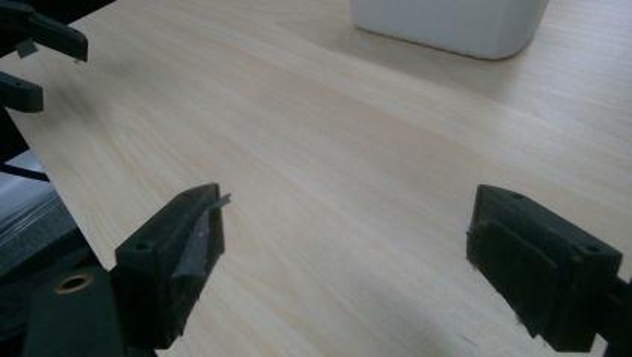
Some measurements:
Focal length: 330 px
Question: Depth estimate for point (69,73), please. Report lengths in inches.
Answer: 13.3 in

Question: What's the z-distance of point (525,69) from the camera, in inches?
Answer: 8.7 in

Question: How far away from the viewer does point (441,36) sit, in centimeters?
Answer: 23.7 cm

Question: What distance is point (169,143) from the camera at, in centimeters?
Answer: 23.9 cm

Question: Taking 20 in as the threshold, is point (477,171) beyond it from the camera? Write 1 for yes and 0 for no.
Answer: 0

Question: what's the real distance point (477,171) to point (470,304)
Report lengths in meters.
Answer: 0.074 m

